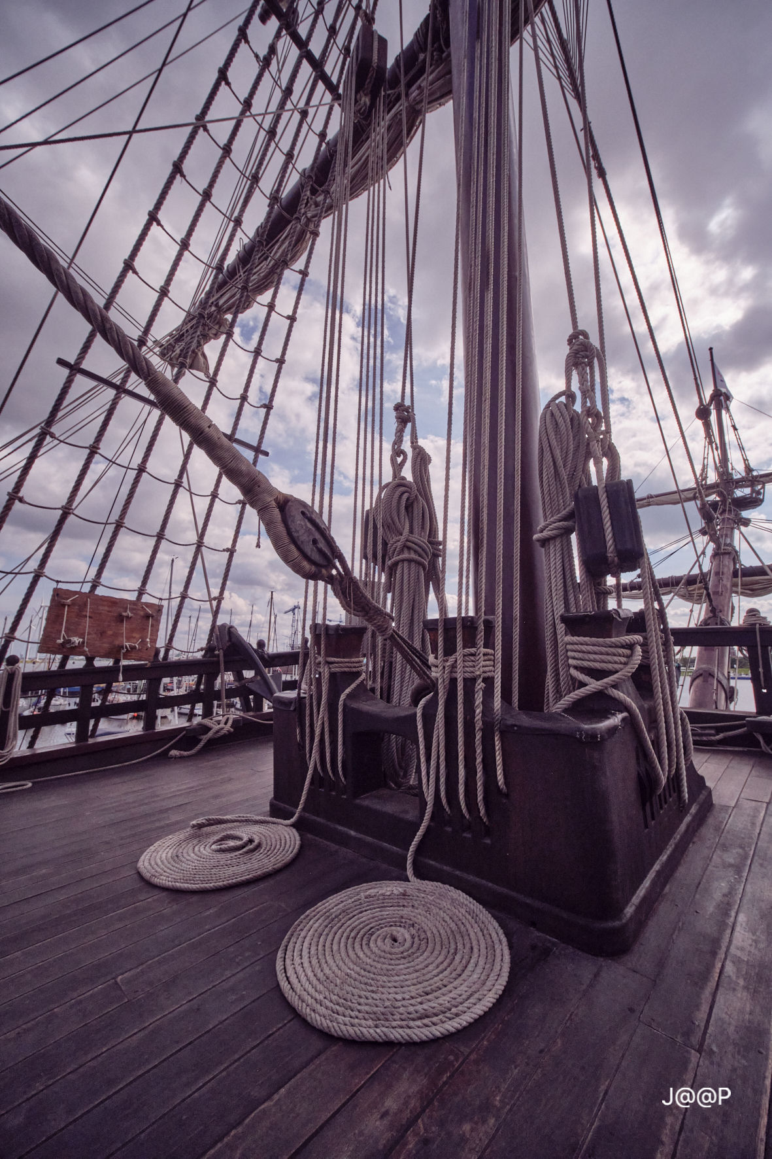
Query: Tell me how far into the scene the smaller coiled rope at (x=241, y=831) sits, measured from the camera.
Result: Roughly 2.50 m.
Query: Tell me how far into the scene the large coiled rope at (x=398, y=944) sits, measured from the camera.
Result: Roughly 1.71 m.
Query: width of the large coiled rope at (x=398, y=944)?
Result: Roughly 0.60 m.
